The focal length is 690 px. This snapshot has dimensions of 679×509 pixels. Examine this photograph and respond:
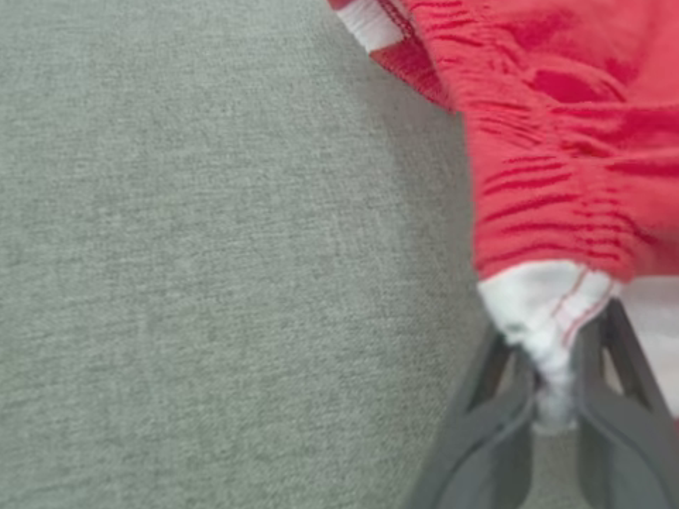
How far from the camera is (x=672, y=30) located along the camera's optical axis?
0.24 meters

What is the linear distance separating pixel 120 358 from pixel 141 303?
15 millimetres

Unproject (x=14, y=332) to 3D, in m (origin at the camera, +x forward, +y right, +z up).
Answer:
(0.172, -0.068, -0.017)

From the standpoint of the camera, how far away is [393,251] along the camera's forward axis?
0.601 feet

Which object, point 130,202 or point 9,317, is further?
point 130,202

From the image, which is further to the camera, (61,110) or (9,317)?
(61,110)

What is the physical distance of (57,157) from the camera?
210 millimetres

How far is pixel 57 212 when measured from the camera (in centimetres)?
19.6

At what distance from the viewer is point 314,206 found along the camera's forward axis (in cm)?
19.4

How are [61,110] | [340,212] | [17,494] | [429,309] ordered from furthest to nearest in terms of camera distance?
[61,110]
[340,212]
[429,309]
[17,494]

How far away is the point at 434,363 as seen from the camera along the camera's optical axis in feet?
0.53

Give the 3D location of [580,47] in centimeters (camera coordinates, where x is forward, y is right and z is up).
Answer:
(19.9, 7.2, 6.4)

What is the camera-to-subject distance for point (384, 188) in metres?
0.20

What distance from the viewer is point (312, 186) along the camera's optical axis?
19.9 cm

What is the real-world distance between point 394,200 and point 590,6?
0.09 m

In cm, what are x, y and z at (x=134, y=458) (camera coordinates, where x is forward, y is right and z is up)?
(15.1, -3.9, -4.1)

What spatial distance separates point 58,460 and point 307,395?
48 mm

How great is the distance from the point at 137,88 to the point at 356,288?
0.334 feet

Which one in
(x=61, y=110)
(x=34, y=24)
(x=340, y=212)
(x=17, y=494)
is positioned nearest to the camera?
(x=17, y=494)

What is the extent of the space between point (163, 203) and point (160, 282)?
2.6cm

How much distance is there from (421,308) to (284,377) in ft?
0.12

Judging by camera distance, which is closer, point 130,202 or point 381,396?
point 381,396

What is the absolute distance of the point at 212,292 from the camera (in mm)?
176
